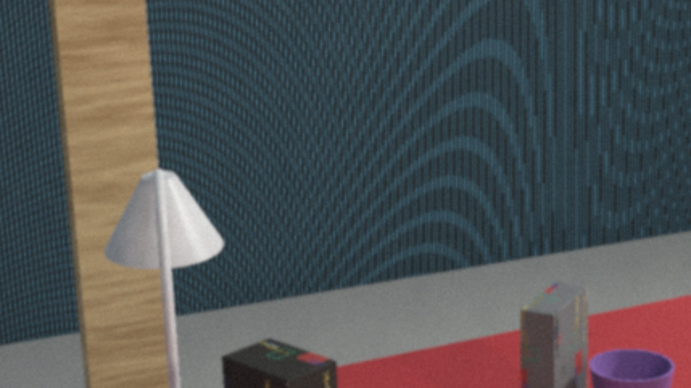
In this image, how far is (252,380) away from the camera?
1428mm

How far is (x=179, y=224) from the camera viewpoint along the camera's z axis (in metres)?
1.757

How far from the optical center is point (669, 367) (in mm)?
1594

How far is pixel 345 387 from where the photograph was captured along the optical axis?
5.934 feet
